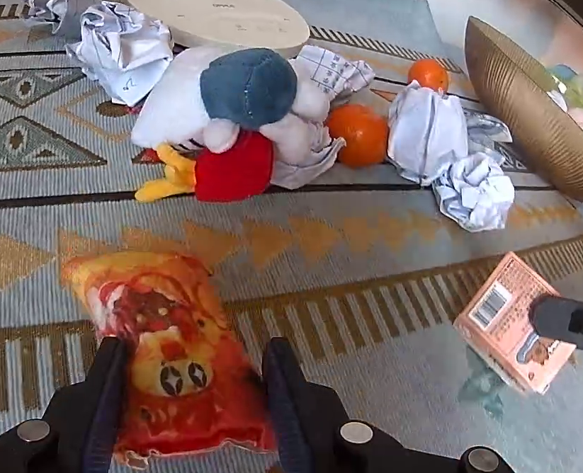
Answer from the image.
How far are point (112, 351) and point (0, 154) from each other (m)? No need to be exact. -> 0.13 metres
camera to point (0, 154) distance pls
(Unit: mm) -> 164 millimetres
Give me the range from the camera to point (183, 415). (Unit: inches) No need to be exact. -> 4 inches
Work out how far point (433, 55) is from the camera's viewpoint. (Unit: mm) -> 492 millimetres
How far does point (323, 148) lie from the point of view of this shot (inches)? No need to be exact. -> 8 inches
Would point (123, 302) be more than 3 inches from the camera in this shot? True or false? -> true
